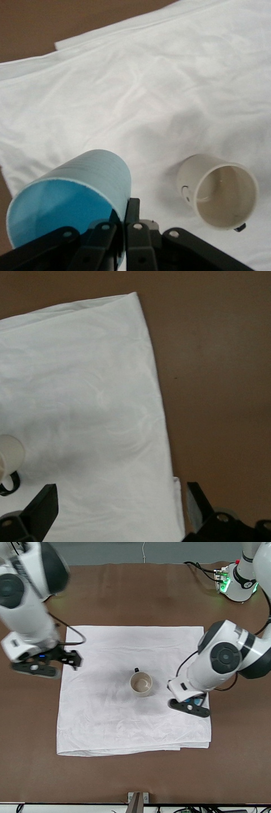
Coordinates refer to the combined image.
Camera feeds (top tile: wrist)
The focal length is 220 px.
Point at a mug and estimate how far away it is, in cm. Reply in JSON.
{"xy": [221, 190], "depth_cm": 36.6}
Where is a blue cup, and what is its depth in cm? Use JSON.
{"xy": [71, 198], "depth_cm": 20.0}
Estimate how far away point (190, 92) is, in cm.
34.7
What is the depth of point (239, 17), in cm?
34.2
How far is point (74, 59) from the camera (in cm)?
32.0
